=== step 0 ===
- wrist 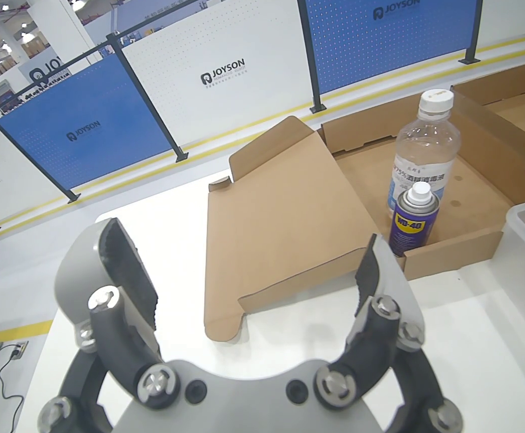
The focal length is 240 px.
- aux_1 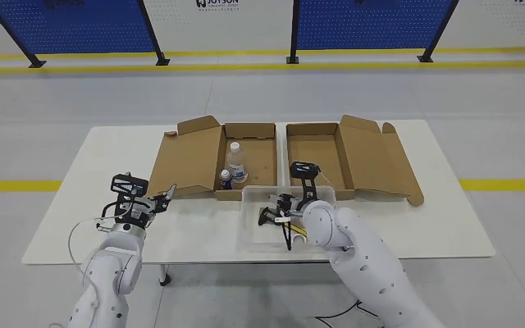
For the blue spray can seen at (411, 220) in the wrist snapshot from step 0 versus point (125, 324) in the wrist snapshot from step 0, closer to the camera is point (125, 324) in the wrist snapshot from step 0.
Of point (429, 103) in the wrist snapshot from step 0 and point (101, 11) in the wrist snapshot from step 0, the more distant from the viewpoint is point (101, 11) in the wrist snapshot from step 0.
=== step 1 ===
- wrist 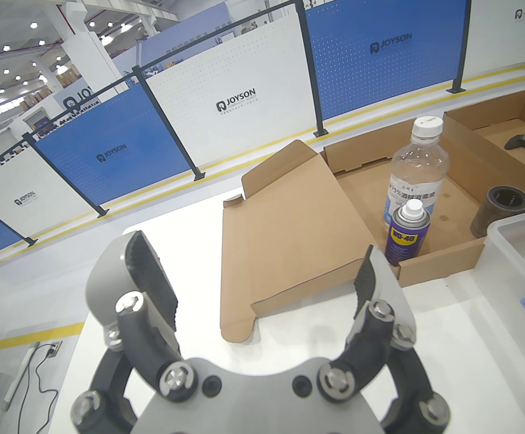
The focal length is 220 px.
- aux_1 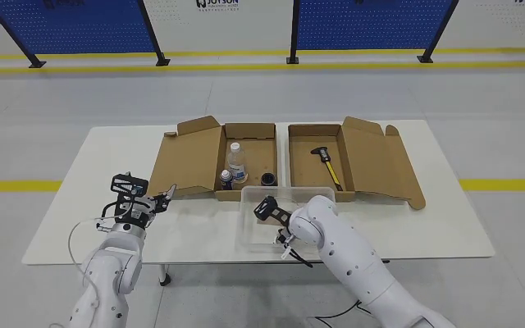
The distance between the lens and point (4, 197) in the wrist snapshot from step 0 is 2.62 metres.
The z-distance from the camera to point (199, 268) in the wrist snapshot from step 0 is 0.42 metres.
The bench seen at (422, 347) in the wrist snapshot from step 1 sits 0.25 metres from the camera.
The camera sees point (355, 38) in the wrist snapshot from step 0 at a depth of 2.05 metres.
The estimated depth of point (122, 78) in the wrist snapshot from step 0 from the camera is 1.99 metres.
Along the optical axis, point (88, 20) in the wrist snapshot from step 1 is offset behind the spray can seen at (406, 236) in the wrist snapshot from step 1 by 2.31 metres.
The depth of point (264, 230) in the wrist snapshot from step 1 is 0.43 metres.
